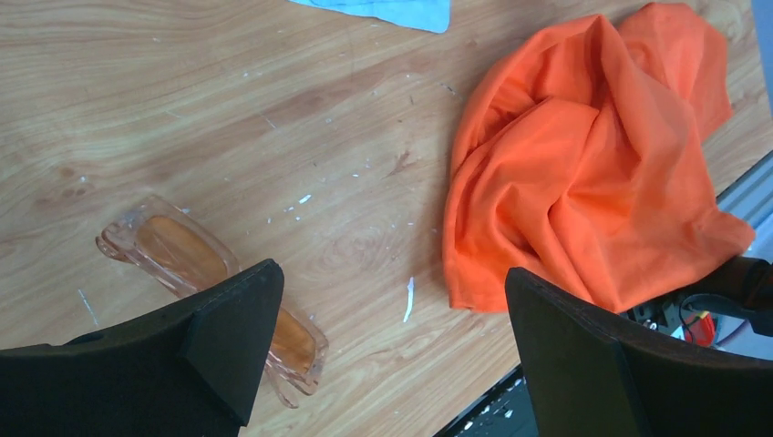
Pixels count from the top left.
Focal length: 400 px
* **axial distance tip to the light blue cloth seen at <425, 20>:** 0.215 metres
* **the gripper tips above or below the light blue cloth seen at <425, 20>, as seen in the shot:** below
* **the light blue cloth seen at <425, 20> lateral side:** right
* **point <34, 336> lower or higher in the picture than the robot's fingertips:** lower
